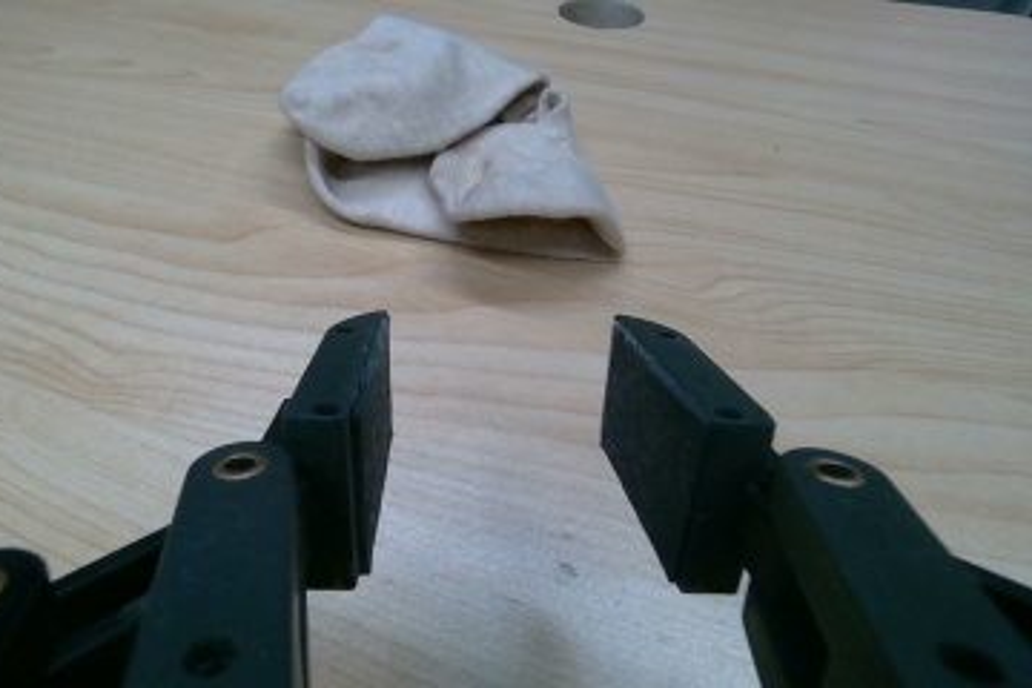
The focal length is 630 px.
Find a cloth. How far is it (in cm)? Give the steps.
Location: (434, 124)
Edge pixels: (283, 101), (584, 161)
Size in the image = √((584 − 283)² + (161 − 101)²) = 307 px
Actual size ≈ 10.4 cm
Distance = focal length × actual size ÷ size in the image = 630 × 10.4 ÷ 307 = 21.3 cm
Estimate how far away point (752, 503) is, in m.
0.073
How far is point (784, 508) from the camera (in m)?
0.066
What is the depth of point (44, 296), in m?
0.190
